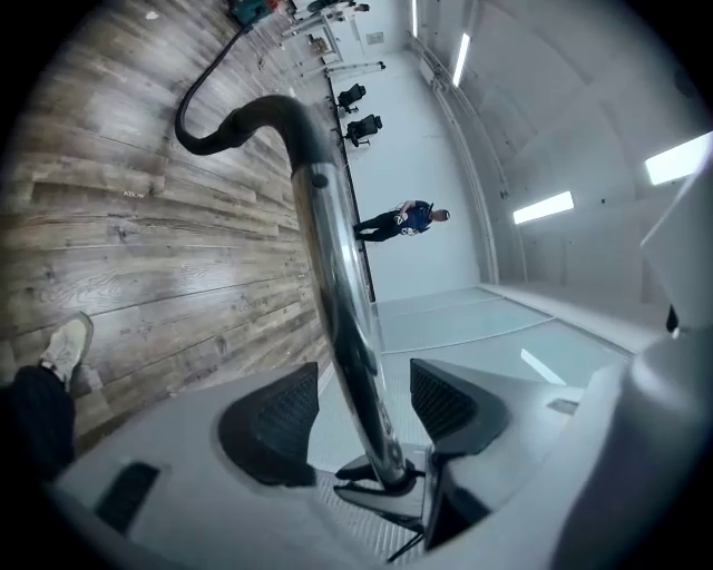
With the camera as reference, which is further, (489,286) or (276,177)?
(489,286)

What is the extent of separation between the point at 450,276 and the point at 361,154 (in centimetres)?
357.6

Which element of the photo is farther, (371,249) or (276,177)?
(371,249)

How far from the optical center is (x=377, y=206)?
362.1 centimetres

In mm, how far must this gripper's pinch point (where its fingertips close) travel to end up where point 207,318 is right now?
794

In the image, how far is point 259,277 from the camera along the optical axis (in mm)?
887

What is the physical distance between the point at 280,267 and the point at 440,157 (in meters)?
4.21

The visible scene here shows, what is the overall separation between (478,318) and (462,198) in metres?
2.85

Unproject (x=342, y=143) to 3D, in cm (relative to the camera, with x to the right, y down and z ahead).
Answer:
(-50.1, -348.2, 347.5)

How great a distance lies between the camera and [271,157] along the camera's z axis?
1060 mm

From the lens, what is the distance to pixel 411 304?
121.76 inches

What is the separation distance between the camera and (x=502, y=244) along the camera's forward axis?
298.5 cm

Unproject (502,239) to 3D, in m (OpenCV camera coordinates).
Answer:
(3.017, -0.931, 2.971)

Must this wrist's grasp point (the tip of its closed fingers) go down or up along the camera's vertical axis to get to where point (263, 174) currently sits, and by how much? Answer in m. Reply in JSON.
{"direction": "up", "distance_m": 0.829}

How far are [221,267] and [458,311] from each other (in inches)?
101.47

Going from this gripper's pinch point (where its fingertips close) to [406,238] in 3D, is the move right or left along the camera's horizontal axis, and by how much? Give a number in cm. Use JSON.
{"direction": "right", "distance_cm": 94.1}

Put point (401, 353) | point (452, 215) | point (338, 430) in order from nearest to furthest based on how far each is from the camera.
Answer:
point (338, 430) < point (401, 353) < point (452, 215)

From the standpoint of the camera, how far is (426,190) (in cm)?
334.9

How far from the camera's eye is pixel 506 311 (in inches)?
67.55

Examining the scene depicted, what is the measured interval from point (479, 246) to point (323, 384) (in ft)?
12.83

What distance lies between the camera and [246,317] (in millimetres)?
758

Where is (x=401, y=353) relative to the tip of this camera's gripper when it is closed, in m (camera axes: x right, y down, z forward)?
(0.359, 0.615, 1.399)

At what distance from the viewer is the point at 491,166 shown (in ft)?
8.62

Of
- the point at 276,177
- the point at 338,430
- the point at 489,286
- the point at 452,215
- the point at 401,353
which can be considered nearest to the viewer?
the point at 338,430

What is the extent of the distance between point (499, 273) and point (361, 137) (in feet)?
14.70

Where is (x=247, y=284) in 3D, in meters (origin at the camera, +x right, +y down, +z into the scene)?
(-0.612, 0.008, 0.801)
